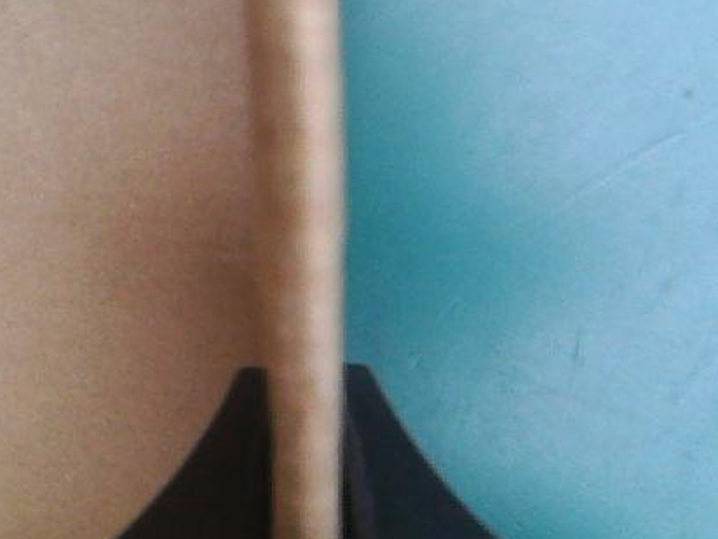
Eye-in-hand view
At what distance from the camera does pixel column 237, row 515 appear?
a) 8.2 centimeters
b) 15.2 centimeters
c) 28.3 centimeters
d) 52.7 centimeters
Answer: a)
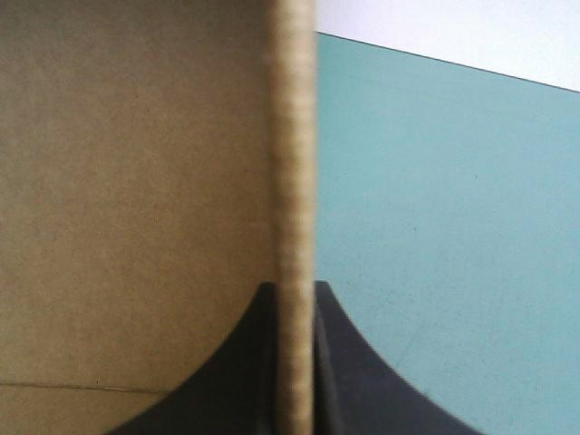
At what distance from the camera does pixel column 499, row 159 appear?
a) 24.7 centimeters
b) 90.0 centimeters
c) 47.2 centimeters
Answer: c)
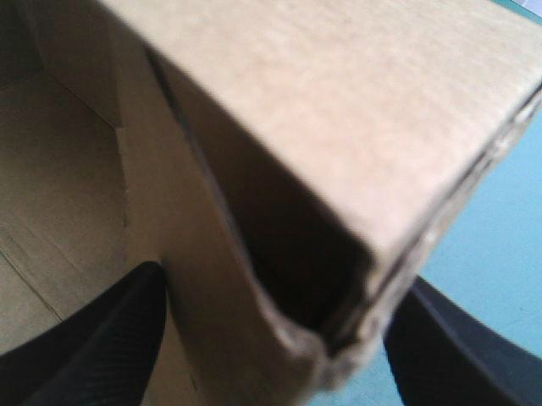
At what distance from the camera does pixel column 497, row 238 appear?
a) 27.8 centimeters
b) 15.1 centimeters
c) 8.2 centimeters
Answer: a)
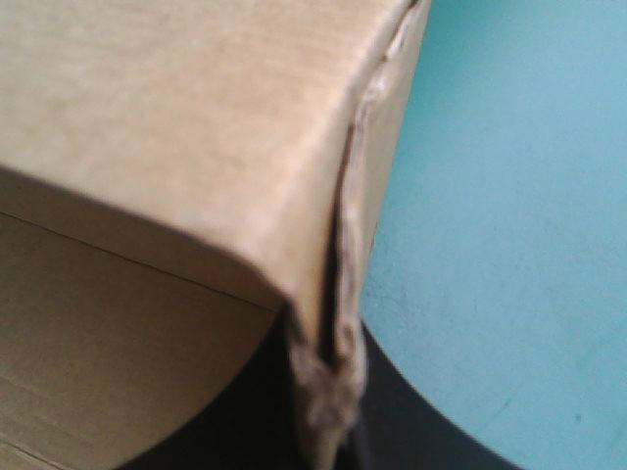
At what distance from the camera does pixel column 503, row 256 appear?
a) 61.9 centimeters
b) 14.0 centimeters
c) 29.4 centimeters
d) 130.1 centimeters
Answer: c)
